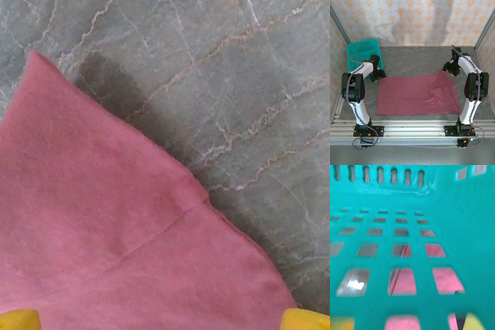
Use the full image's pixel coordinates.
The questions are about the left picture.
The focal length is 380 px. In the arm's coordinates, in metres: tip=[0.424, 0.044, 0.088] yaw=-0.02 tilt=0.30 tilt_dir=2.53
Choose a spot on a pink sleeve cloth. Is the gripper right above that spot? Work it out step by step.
Pink sleeve cloth: at (95, 247)
Going straight down, the gripper lands at: (198, 232)
Error right in the picture ~ -0.040 m
Error up in the picture ~ -0.007 m
Picture right, in the arm's axes = (cos(yaw), sin(yaw)) = (cos(-0.02), sin(-0.02)) = (1.000, -0.020)
Picture up, in the arm's axes = (-sin(yaw), cos(yaw)) = (0.020, 1.000)
Move = error right * picture right + error up * picture up = -0.040 * (1.000, -0.020) + (-0.007) * (0.020, 1.000) = (-0.040, -0.006) m
New position = tip + move = (0.424, 0.044) + (-0.040, -0.006) = (0.384, 0.038) m
Distance to move = sqrt((-0.040)**2 + (-0.006)**2) = 0.040 m
Lined up (within 0.02 m)? 0.040 >= 0.02, so no
